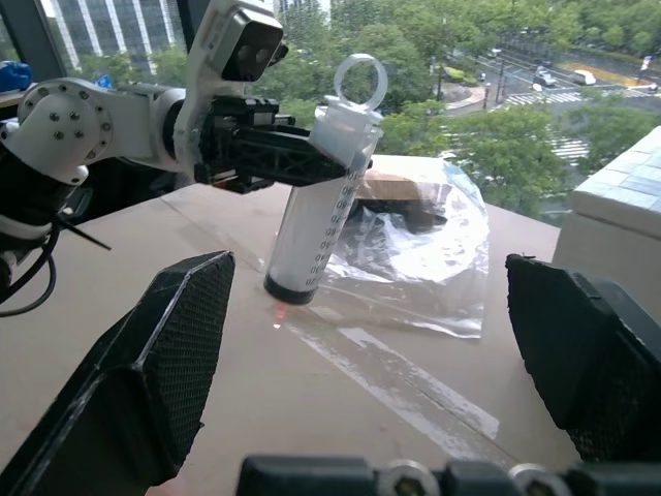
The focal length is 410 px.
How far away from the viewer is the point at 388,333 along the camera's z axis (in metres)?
0.430

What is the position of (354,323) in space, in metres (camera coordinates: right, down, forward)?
(0.032, 0.080, 0.446)

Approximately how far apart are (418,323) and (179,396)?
0.384m

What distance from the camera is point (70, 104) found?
26.7 centimetres

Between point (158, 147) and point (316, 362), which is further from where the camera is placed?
point (316, 362)

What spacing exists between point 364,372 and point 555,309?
1.096 feet

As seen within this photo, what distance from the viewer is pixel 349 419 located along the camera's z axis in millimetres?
360

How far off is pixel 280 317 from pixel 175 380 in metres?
0.402

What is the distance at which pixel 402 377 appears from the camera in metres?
0.387

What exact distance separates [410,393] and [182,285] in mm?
340

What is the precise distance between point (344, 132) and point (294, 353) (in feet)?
0.879

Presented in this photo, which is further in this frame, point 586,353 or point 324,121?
point 324,121

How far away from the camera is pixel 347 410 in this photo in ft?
1.202

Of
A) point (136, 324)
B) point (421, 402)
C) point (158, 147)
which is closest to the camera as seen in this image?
point (136, 324)

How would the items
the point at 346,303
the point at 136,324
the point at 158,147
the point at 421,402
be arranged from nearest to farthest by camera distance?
1. the point at 136,324
2. the point at 158,147
3. the point at 421,402
4. the point at 346,303

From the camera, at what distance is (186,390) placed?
0.074 meters

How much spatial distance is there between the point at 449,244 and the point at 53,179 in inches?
15.11

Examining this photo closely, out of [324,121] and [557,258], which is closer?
[324,121]

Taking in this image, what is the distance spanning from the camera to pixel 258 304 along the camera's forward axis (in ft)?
1.596

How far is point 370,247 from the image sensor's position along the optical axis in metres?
0.488

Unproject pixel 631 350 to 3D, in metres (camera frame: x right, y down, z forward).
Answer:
(0.046, 0.015, 0.061)

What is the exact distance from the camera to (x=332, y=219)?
0.251 metres

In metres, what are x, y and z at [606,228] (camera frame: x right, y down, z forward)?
(0.200, -0.015, 0.291)
